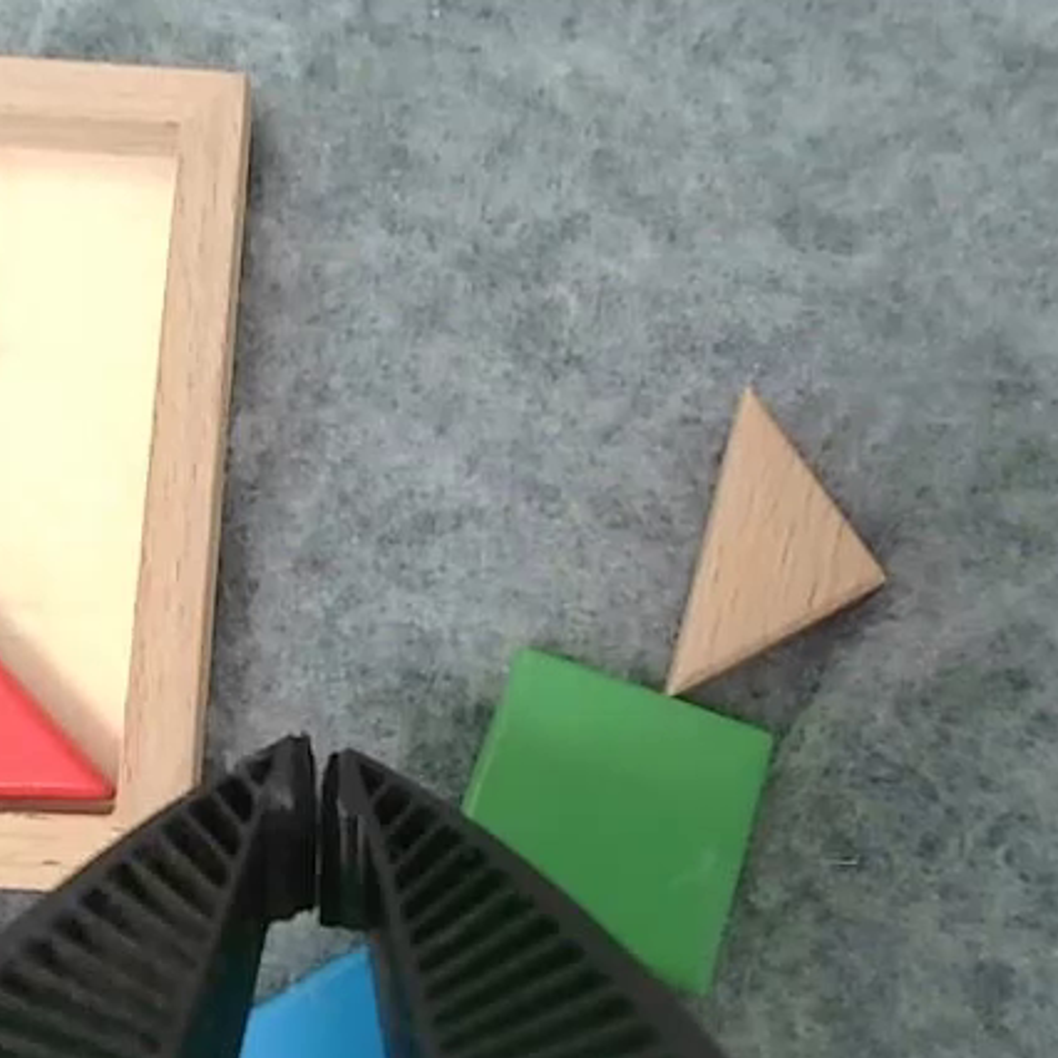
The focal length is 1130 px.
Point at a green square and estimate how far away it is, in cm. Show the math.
Pixel: (624, 788)
Endpoints: (476, 772), (741, 866)
Span in pixels = √((741 - 476)² + (866 - 772)²) = 281 px
True span ≈ 3.5 cm
Distance from the camera = focal length · true span / span in pixels = 1130 · 3.5 / 281 = 14.1 cm
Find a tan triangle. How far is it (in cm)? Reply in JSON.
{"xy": [781, 565], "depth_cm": 16.0}
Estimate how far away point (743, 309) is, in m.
0.177
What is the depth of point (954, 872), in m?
0.155
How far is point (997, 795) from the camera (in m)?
0.158
